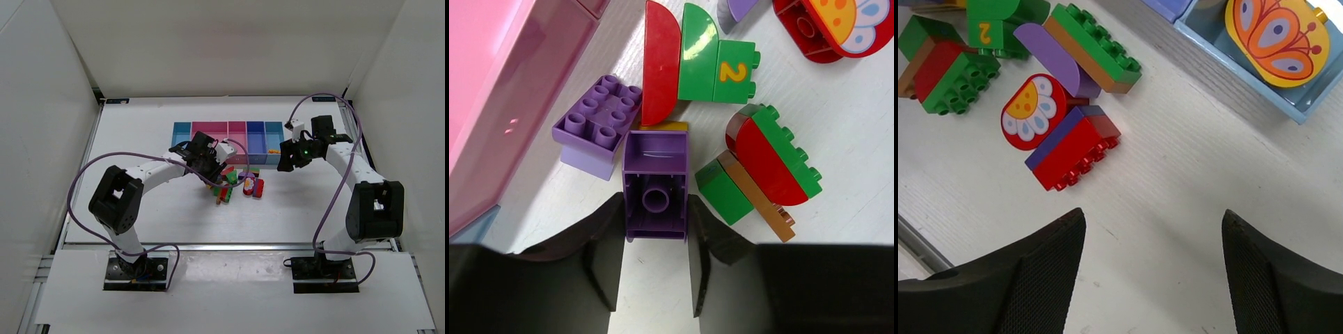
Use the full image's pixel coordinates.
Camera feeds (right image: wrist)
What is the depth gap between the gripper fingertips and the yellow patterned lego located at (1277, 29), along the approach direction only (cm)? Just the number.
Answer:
9
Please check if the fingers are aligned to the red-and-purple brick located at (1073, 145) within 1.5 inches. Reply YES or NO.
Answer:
NO.
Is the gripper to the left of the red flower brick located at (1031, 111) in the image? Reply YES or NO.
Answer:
NO.
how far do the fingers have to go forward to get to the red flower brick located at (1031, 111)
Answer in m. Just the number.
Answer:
0.10
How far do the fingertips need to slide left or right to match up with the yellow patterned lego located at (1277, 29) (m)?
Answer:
right by 0.06
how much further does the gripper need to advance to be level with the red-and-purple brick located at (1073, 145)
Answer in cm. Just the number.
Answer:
8
